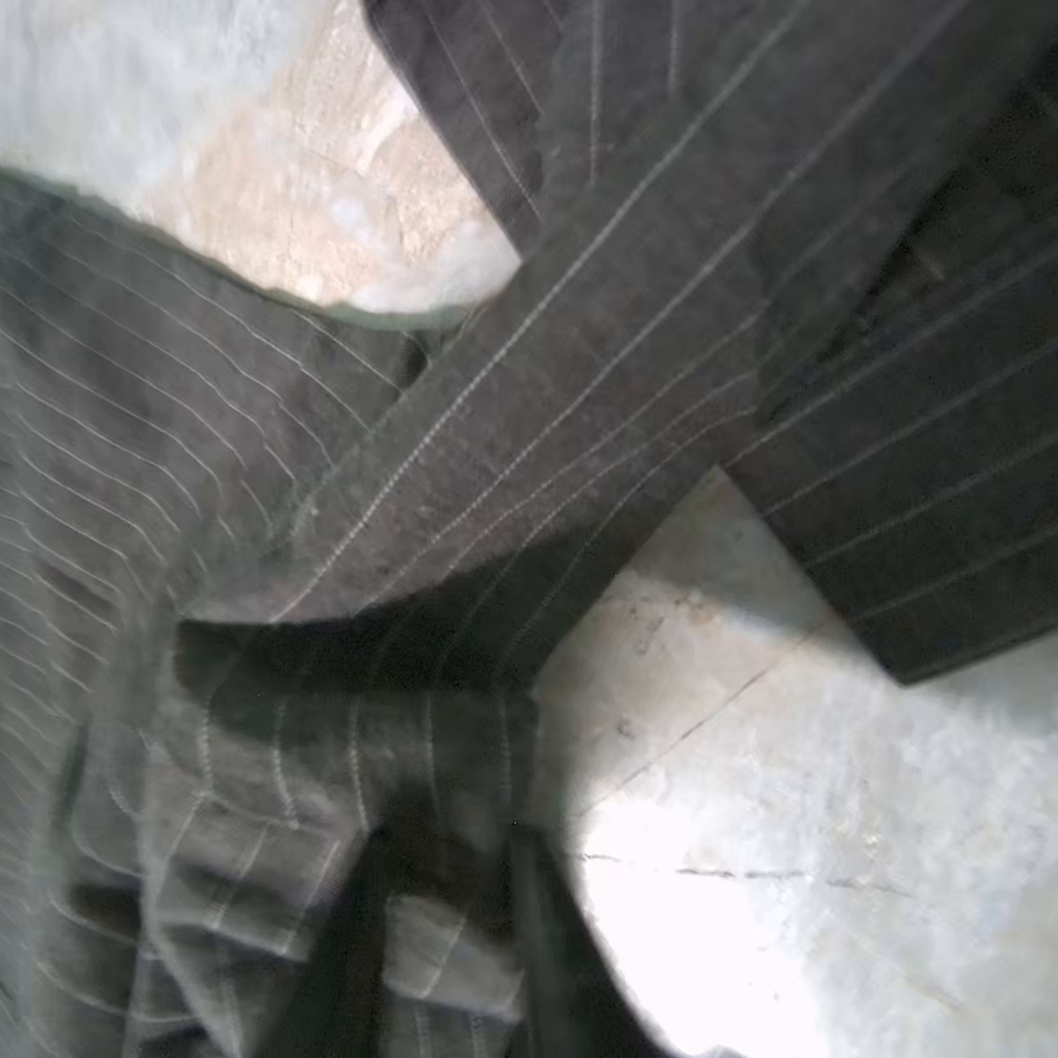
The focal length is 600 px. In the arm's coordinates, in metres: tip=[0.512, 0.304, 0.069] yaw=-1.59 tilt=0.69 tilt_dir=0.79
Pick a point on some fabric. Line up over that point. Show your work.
Fabric: at (123, 578)
Where the gripper would land: (562, 740)
Gap right in the image ≈ -0.163 m
Gap up in the image ≈ 0.029 m
Image right, in the arm's axes = (cos(yaw), sin(yaw)) = (cos(-1.59), sin(-1.59)) = (-0.019, -1.000)
Image up, in the arm's axes = (-sin(yaw), cos(yaw)) = (1.000, -0.019)
Move = gap right * image right + gap up * image up = -0.163 * (-0.019, -1.000) + 0.029 * (1.000, -0.019) = (0.032, 0.162) m
Goal = tip + move = (0.512, 0.304) + (0.032, 0.162) = (0.544, 0.466) m
Distance to move = sqrt(0.032^2 + 0.162^2) = 0.165 m
Already lined up (within 0.02 m)? 0.165 >= 0.02, so no
